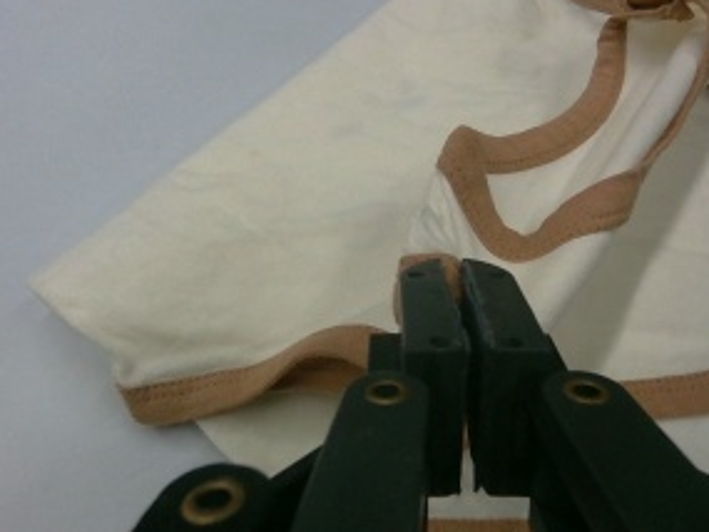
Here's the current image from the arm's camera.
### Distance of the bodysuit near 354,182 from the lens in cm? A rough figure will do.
~21 cm

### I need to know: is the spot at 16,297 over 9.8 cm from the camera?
yes

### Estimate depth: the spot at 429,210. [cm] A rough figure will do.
~18 cm

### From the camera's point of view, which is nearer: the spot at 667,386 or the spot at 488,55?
the spot at 667,386

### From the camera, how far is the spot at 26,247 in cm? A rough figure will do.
~20 cm

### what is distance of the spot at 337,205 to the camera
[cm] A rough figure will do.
~20 cm

